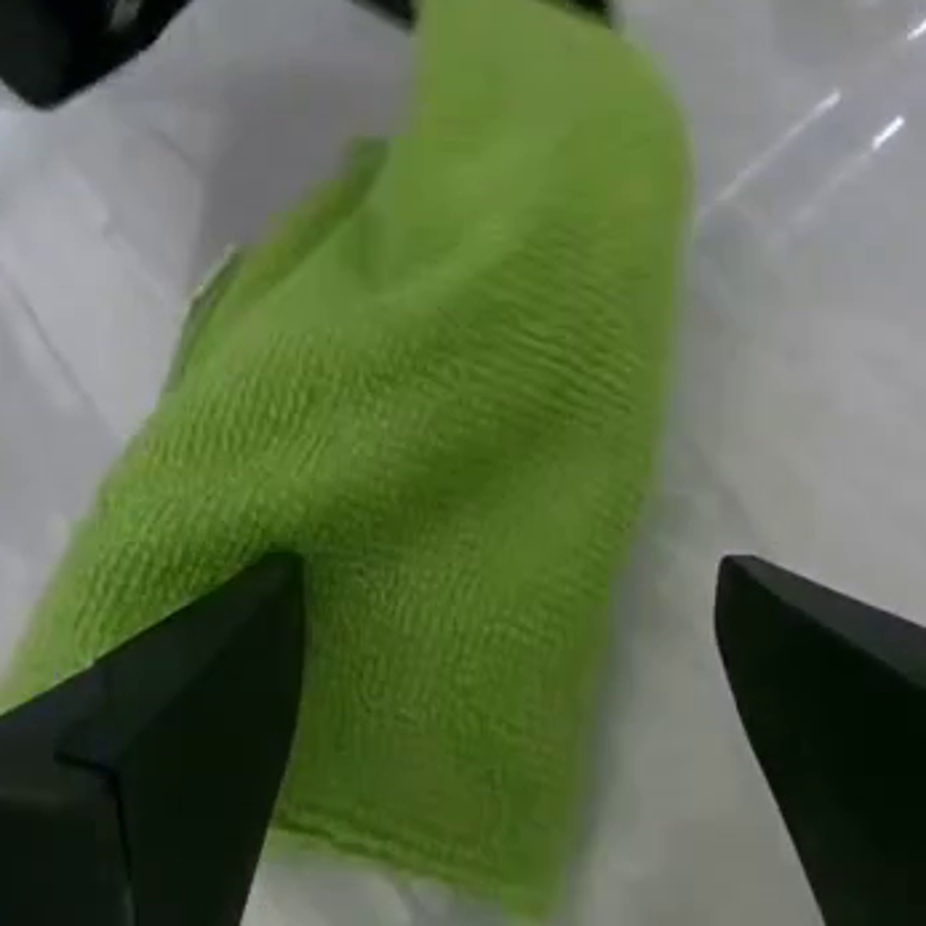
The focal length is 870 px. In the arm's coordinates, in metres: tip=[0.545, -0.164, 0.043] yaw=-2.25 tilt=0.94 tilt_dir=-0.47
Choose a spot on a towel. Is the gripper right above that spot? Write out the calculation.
Towel: pixel (438, 422)
Where the gripper would land: (551, 652)
Offset right in the image ≈ -0.009 m
Offset up in the image ≈ 0.025 m
Image right, in the arm's axes = (cos(yaw), sin(yaw)) = (cos(-2.25), sin(-2.25)) = (-0.628, -0.778)
Image up, in the arm's axes = (-sin(yaw), cos(yaw)) = (0.778, -0.628)
Move = offset right * image right + offset up * image up = -0.009 * (-0.628, -0.778) + 0.025 * (0.778, -0.628) = (0.025, -0.009) m
New position = tip + move = (0.545, -0.164) + (0.025, -0.009) = (0.570, -0.173) m
Distance to move = sqrt(0.025^2 + (-0.009)^2) = 0.027 m
Lined up (within 0.02 m)? 0.027 >= 0.02, so no
